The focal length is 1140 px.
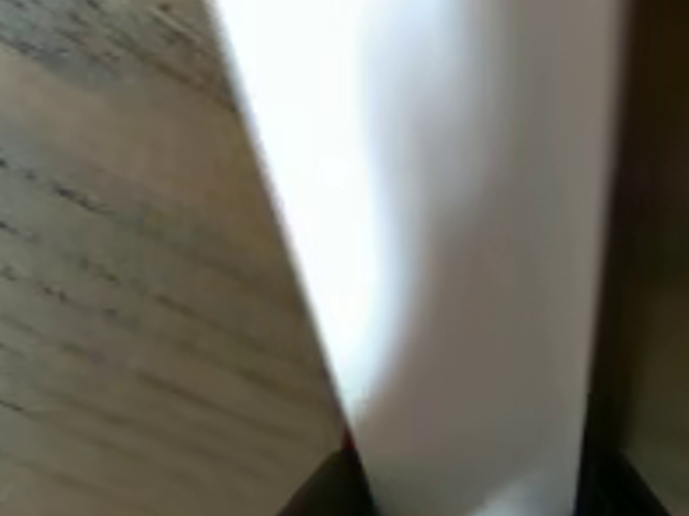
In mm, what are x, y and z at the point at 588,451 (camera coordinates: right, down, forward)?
(20, 15, 93)

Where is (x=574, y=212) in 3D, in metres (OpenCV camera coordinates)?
(0.015, -0.003, 0.073)

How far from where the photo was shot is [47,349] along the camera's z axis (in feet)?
0.306

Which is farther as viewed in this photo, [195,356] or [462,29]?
[195,356]

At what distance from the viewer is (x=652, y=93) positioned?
0.221ft

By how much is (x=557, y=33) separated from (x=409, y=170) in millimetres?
13

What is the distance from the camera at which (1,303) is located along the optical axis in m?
0.090

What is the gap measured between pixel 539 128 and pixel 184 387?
40 millimetres

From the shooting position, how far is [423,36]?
63mm

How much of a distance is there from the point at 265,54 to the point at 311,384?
0.109 feet

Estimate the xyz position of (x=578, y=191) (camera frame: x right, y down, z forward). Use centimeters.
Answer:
(1.5, -0.4, 7.2)

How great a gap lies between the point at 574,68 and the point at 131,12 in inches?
1.05

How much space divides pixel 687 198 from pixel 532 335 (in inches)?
0.57

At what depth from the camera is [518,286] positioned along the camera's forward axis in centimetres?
7.7

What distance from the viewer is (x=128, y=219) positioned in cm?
8.2

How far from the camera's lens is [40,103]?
75 millimetres

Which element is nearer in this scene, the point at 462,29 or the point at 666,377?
the point at 462,29

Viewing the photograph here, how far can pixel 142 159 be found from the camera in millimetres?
78

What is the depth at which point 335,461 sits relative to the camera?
95 mm
